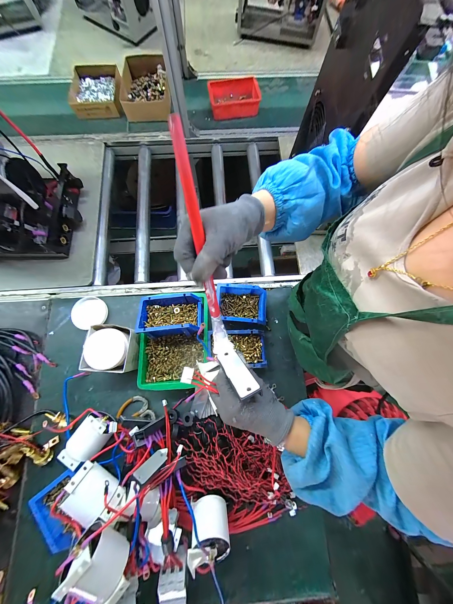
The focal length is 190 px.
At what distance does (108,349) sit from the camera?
0.463 metres

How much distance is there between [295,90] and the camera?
835 mm

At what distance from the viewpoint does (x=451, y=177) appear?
152 mm

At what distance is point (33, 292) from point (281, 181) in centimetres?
79.6

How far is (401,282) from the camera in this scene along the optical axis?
0.580 feet

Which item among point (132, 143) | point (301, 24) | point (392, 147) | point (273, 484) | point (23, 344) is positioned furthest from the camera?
point (301, 24)

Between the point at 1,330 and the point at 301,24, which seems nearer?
the point at 1,330

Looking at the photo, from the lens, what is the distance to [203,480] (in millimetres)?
456

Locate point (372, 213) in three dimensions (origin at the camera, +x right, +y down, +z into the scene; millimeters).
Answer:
(165, -100, 217)

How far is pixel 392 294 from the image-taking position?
0.185 metres

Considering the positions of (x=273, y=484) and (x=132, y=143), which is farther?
(x=132, y=143)

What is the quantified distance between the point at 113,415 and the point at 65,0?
1.615 meters

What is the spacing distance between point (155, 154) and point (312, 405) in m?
1.002

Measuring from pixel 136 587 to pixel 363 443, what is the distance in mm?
527

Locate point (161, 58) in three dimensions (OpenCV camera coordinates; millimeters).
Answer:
(-247, -928, 733)

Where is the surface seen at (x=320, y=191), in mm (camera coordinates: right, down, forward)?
(126, -149, 258)

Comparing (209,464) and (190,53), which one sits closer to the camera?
(209,464)

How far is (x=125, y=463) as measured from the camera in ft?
1.598

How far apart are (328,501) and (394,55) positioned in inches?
23.58

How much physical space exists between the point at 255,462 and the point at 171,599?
1.039ft

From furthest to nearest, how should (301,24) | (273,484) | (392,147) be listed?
(301,24)
(273,484)
(392,147)

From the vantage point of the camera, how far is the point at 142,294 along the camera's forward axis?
62.2 centimetres

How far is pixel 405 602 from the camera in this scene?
1.058 m
